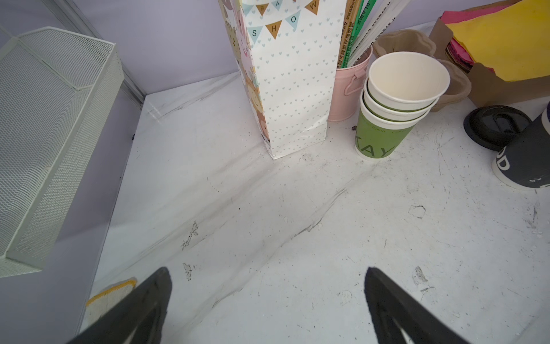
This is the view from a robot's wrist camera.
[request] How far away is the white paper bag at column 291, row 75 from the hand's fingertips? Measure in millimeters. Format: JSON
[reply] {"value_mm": 233}
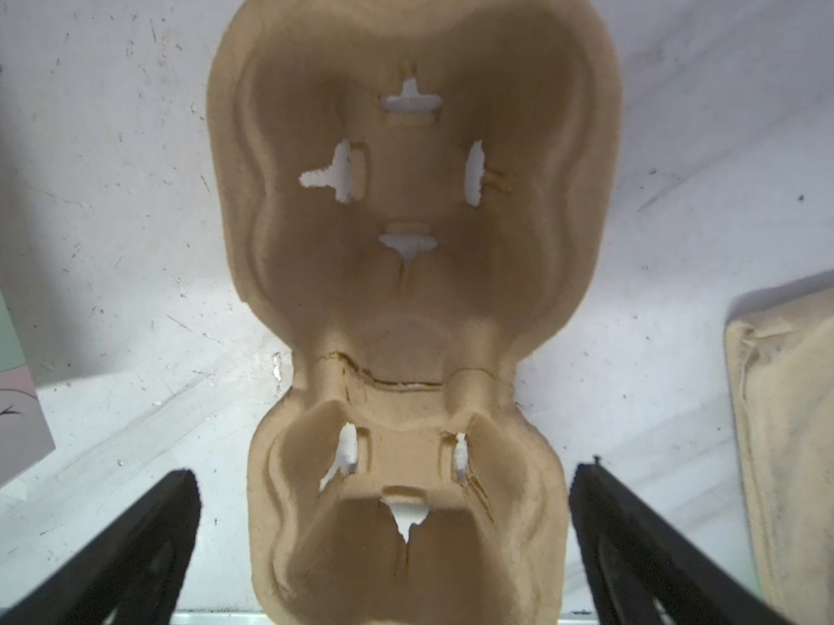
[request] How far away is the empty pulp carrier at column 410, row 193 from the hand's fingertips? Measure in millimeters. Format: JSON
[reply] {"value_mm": 94}
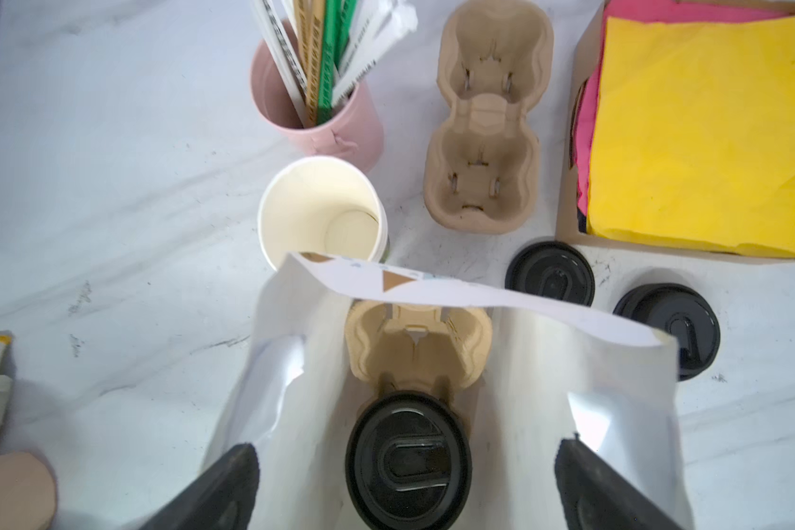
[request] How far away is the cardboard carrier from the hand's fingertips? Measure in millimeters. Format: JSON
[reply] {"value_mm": 189}
